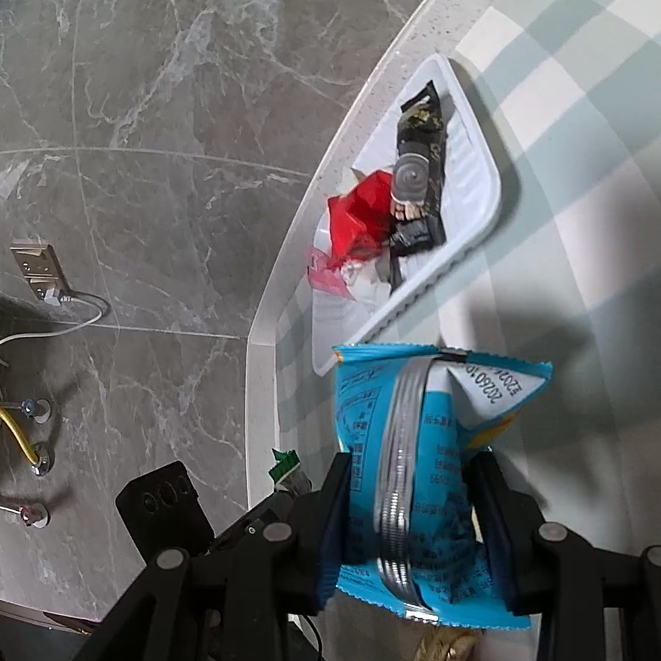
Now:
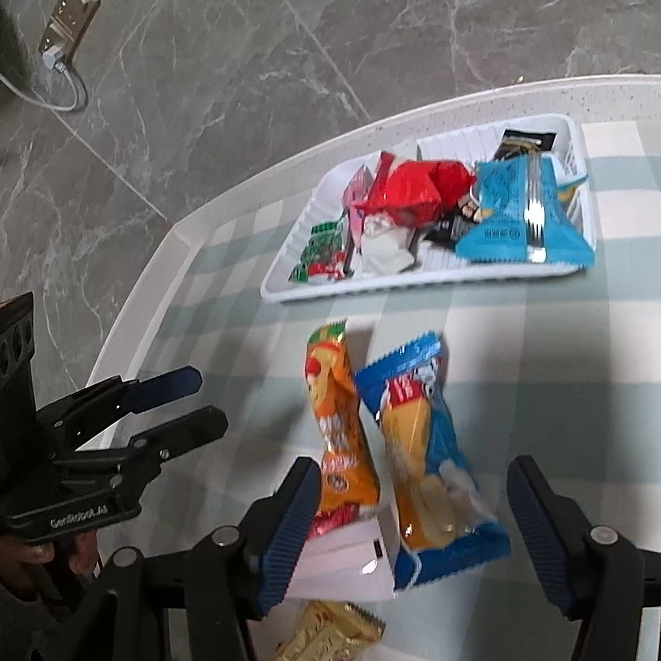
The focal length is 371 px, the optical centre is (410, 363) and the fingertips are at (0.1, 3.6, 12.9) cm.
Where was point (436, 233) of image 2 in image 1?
[395, 248]
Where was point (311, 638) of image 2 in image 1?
[428, 645]
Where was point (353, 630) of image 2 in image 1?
[459, 631]
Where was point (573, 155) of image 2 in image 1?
[451, 91]
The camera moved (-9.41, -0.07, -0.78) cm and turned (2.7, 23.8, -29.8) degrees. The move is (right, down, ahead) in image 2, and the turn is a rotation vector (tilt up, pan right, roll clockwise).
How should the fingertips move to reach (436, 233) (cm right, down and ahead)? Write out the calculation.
Same point in image 1: (395, 248)
Lens distortion: small
Without the rotation = (395, 248) rotated by (-2.7, -23.8, 29.8) degrees = (299, 226)
Disparity in x = 299 - 436 = -137 px
Pixels from centre = 299 - 410 = -111 px
Depth = (focal length * move right - pixels from centre * move ahead) / disparity = (371 * (-9.41) - (-111) * (-0.78)) / (-137) = (-3491.11 - 86.58) / (-137) = -3577.69 / (-137) = 26.1 cm
Right of the camera ~ 1.9 cm
Down from the camera ~ -9.6 cm
From the fingertips = (right, down, depth) - fingertips = (1.9, -9.6, 26.1) - (0.1, 3.6, 12.9) = (1.8, -13.2, 13.2) cm
Would the fingertips close on that exact spot? no
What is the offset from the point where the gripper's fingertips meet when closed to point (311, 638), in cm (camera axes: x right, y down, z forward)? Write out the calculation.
Same point in image 1: (428, 645)
Lens distortion: too large to triangulate
Depth ~ 15.5 cm
Right of the camera ~ -5.4 cm
Down from the camera ~ 15.0 cm
From the fingertips = (right, down, depth) - fingertips = (-5.4, 15.0, 15.5) - (0.1, 3.6, 12.9) = (-5.5, 11.4, 2.6) cm
Would the fingertips close on that exact spot? no
